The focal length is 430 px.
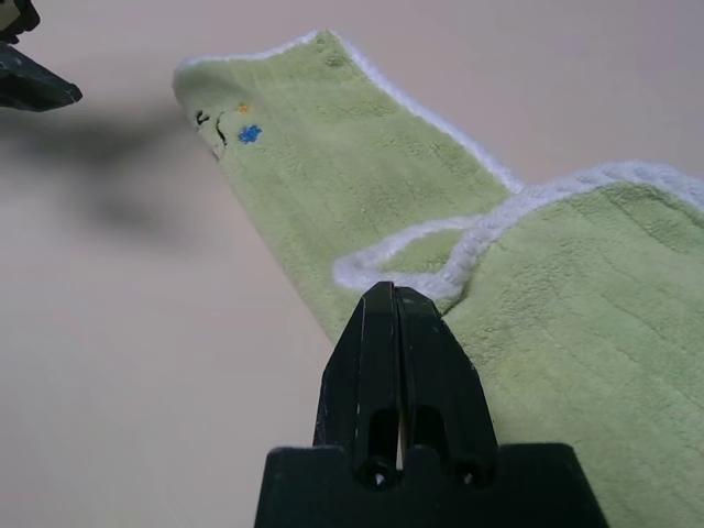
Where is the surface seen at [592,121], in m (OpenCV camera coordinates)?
(0.139, -0.087, 0.249)

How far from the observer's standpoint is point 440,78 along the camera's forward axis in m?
0.280

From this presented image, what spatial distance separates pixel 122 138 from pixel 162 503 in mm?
207

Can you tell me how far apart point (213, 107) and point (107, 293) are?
12.1 centimetres

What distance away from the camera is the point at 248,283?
186mm

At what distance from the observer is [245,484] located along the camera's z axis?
0.138 metres

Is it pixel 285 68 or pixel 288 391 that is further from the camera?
pixel 285 68

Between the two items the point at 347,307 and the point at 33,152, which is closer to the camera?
the point at 347,307

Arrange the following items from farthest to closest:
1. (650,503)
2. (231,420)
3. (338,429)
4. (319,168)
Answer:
(319,168)
(231,420)
(650,503)
(338,429)

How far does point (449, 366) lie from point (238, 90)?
0.732 feet

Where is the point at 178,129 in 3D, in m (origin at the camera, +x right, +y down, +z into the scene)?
(-0.103, -0.085, 0.257)

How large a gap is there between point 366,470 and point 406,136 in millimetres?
191

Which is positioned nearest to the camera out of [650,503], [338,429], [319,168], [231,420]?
[338,429]

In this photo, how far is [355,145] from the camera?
0.733 ft

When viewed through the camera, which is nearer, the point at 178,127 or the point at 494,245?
the point at 494,245

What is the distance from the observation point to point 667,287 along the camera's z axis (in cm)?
14.3

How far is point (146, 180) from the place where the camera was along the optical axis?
0.753 ft

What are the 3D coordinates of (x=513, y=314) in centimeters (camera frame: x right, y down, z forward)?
(5.4, 1.5, 14.7)

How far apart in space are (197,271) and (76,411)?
7.0cm

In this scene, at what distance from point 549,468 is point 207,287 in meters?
0.153

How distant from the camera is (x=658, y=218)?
0.147 m

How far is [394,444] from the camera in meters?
0.080

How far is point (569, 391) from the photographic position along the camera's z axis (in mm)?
131
